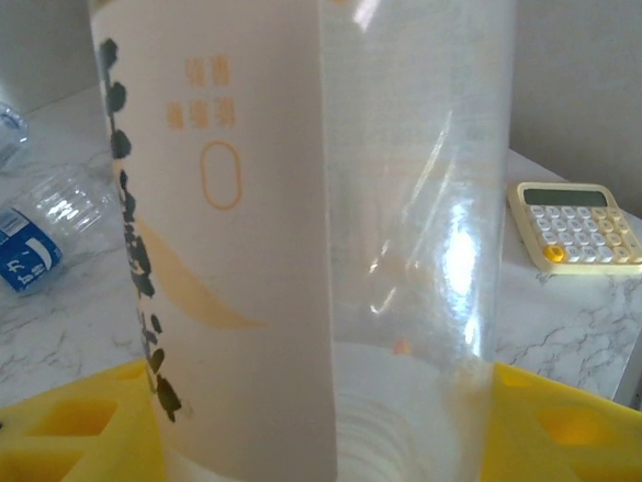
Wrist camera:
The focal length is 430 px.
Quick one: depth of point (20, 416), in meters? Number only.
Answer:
0.064
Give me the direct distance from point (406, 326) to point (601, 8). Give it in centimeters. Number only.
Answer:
58.4
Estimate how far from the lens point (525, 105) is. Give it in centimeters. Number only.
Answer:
59.8
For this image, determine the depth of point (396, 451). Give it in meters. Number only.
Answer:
0.062
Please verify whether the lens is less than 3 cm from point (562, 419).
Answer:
No
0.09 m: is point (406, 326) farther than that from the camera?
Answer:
No
